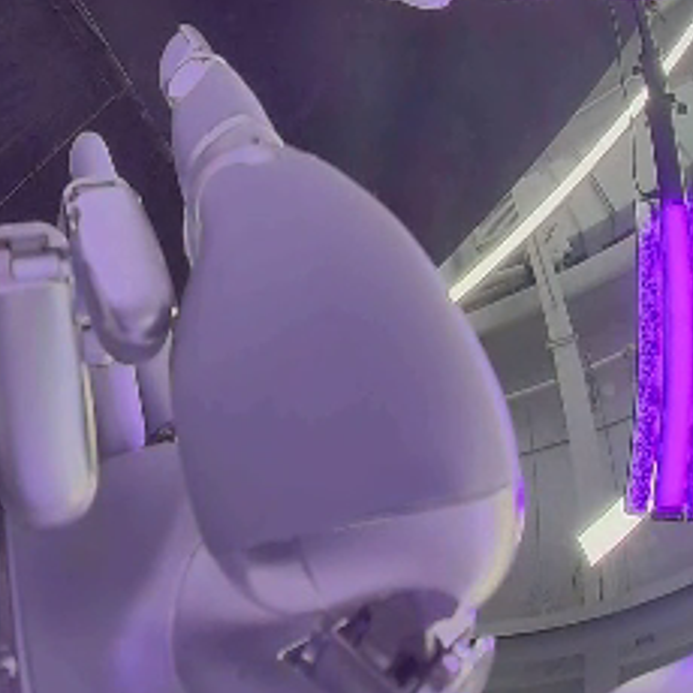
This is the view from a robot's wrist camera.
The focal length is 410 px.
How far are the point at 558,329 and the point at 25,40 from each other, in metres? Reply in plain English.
Straight-line distance, the point at 558,329 to the point at 25,40: 2.890 metres.
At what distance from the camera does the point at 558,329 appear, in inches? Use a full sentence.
From where the picture was taken, the point at 558,329 is about 101.0 inches away.
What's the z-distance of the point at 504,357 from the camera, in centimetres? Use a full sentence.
In this image, the depth of the point at 504,357 is roughly 297.1 centimetres.
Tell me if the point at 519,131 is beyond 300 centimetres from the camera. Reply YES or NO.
NO
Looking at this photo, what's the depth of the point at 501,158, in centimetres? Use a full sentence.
The z-distance from the camera to the point at 501,158 is 129.3 centimetres.
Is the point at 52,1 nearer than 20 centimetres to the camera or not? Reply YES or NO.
NO
